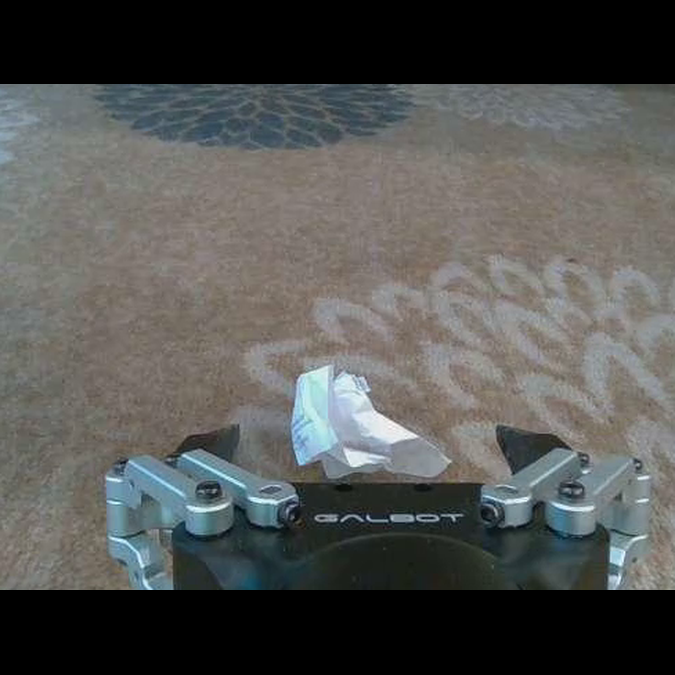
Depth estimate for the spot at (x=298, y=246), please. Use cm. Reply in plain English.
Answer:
Depth: 39.1cm.
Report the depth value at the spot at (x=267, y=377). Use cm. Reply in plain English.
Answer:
Close to 29.1cm.
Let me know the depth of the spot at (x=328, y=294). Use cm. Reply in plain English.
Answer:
I'd say 34.9cm.
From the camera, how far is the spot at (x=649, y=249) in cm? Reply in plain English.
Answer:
Approximately 41.8cm.
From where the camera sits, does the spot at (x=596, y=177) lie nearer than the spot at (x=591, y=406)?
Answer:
Nope
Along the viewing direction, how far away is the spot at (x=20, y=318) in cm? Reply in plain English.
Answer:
Maybe 31.5cm.
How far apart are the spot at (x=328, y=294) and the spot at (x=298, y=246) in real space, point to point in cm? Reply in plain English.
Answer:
Approximately 6.1cm.
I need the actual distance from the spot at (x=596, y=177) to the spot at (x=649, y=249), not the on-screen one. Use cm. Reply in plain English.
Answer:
Best guess: 13.1cm.
